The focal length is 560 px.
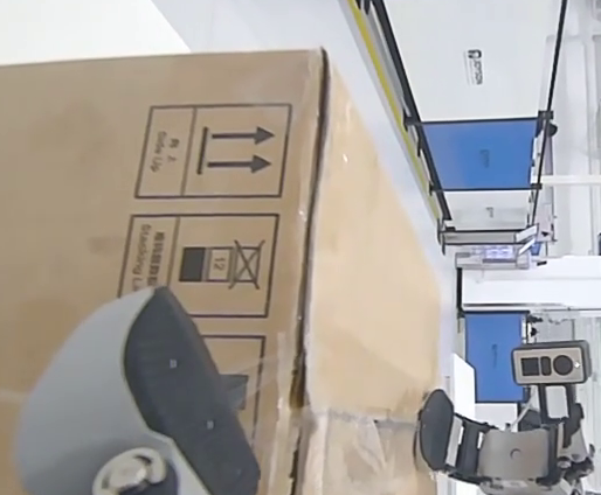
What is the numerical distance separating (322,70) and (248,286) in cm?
7.2

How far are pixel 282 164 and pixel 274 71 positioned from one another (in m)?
0.03

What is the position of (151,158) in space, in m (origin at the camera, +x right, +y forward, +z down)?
(-0.045, 0.195, -0.027)

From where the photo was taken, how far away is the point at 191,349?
108 millimetres

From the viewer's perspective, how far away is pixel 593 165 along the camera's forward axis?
6190 mm

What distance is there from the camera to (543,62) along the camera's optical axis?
3172mm

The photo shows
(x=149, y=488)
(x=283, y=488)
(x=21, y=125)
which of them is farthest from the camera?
(x=21, y=125)

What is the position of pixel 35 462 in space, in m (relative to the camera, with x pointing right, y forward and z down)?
(-0.038, 0.089, 0.031)

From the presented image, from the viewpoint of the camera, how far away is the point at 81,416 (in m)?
0.09

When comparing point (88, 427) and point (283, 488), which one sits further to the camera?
point (283, 488)

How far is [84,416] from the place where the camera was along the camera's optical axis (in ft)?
0.30

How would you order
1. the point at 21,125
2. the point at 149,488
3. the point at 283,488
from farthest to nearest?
the point at 21,125 > the point at 283,488 > the point at 149,488

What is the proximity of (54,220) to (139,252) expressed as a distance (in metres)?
0.03

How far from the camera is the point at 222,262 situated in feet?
0.57

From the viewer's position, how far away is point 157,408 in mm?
92

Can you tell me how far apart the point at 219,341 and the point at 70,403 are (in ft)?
0.25

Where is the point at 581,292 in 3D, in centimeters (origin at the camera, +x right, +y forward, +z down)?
(294.6, 545.1, 45.1)

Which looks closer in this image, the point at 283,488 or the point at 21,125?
the point at 283,488

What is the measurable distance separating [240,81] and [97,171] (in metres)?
0.05

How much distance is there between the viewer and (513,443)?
1.285 feet

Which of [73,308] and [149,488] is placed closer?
[149,488]

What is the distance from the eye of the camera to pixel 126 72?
8.24 inches

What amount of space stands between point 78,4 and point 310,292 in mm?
248
